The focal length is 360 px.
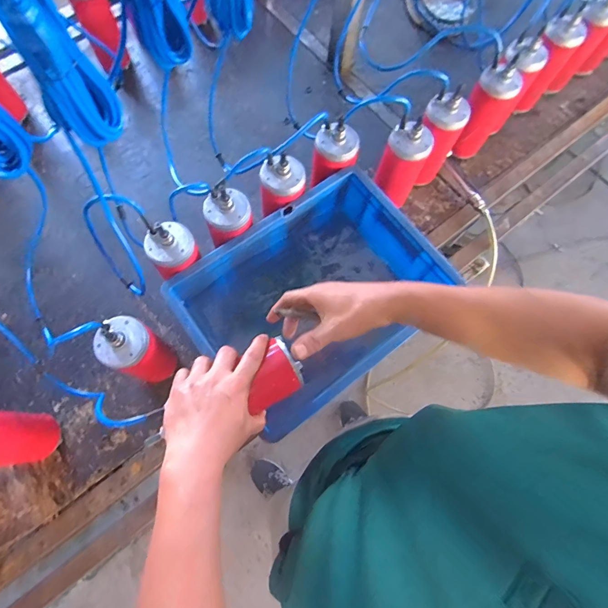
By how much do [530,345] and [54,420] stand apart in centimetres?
72.9

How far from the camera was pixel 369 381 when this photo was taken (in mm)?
1385

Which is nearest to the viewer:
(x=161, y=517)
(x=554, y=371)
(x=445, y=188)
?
(x=161, y=517)

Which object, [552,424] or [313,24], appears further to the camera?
[313,24]

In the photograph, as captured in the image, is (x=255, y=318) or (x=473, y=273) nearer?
(x=255, y=318)

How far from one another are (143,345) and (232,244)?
0.217 meters

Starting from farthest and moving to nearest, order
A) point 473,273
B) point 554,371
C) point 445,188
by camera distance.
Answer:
point 473,273 > point 445,188 > point 554,371

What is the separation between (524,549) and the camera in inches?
7.76

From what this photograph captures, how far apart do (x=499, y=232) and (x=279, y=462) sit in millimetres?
1015

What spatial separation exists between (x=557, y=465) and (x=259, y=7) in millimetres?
1172

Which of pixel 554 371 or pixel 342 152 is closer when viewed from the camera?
pixel 554 371

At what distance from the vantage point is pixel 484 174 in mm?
848

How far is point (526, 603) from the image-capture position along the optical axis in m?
0.180

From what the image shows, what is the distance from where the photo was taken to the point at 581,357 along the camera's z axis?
0.376m

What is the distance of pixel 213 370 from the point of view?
42.9cm

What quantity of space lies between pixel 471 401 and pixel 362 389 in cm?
42.9

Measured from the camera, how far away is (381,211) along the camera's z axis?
2.124ft

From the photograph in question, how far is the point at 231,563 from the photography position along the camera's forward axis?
1196mm

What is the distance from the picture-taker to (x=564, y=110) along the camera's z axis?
3.023 feet

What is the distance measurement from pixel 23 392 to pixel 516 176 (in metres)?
1.067

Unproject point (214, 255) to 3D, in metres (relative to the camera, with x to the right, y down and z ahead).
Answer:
(-0.149, -0.079, 0.596)

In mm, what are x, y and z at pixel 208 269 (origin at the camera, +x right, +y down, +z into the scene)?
(-159, -57, 596)

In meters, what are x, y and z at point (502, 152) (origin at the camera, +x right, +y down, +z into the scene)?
(0.445, -0.340, 0.859)
